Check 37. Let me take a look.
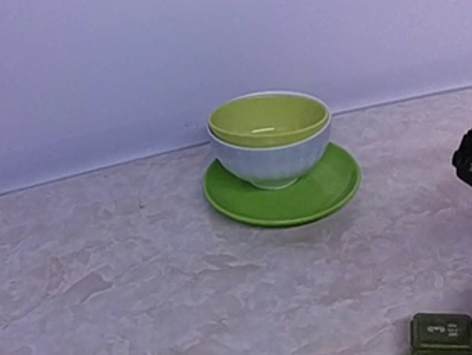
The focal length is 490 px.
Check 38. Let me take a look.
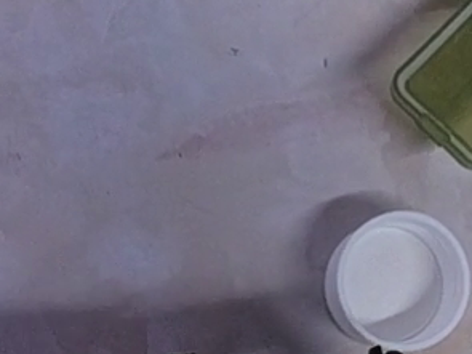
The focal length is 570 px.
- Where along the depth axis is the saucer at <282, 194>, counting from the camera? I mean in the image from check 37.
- 46.1 cm.
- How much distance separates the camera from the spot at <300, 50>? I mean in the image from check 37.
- 58.4 cm.
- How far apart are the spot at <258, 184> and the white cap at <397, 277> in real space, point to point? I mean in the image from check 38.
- 3.7 cm.
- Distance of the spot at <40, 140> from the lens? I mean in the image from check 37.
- 55.3 cm.
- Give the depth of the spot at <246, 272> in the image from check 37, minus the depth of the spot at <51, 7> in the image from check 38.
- 25.7 cm.
